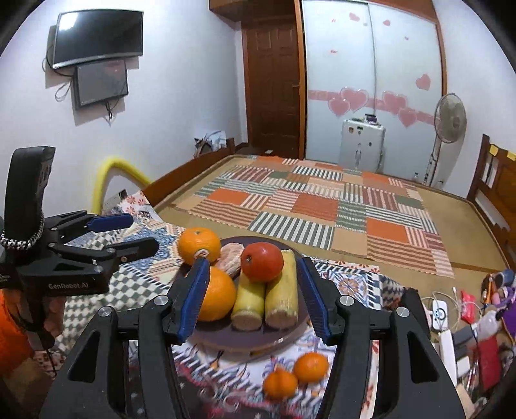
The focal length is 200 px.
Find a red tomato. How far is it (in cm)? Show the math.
Pixel: (262, 262)
Endpoints: (241, 262), (283, 262)
Size in pixels = 283 − 241 = 42 px
Actual size ≈ 4.8 cm
Depth = focal length × actual size ÷ size in pixels = 200 × 4.8 ÷ 42 = 22.9 cm
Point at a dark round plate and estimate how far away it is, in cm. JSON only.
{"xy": [245, 340], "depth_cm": 18.9}
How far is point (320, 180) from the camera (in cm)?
101.6
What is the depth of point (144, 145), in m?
1.353
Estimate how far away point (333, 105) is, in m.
1.647
